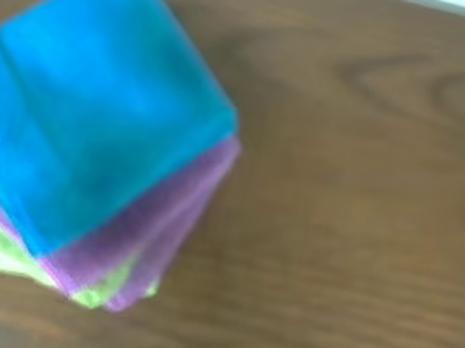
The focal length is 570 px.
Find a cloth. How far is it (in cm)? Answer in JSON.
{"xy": [79, 107], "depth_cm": 31.7}
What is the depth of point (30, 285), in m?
0.39
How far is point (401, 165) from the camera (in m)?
0.50
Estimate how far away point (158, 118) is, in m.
0.33
